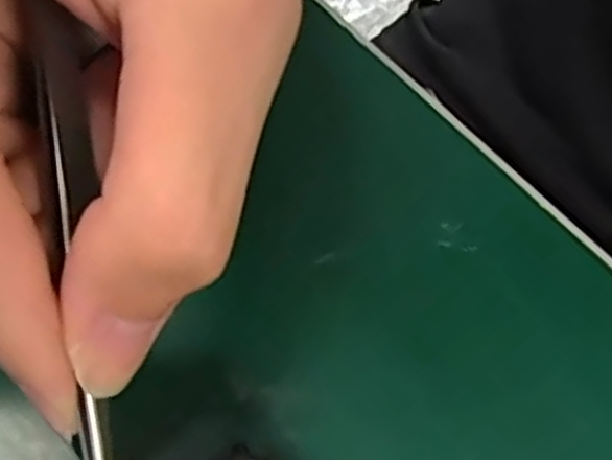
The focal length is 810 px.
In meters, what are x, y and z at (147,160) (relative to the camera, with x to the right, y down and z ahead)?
(-0.023, -0.010, 0.119)

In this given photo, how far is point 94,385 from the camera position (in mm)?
128

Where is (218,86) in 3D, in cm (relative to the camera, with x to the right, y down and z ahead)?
(-1.3, -2.1, 12.2)

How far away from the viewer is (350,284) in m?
0.171

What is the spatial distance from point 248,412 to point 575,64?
0.283m

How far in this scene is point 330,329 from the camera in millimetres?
167

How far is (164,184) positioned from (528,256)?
0.298ft

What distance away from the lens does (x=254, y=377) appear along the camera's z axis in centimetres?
15.8

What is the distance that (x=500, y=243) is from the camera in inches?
7.05

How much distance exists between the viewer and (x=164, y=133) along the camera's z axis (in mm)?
120

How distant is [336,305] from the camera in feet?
0.553

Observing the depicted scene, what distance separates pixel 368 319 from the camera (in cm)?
16.9

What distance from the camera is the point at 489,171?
0.187 m

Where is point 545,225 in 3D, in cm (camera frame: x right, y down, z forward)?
(5.0, 0.0, 18.2)

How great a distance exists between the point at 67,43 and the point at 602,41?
0.286m
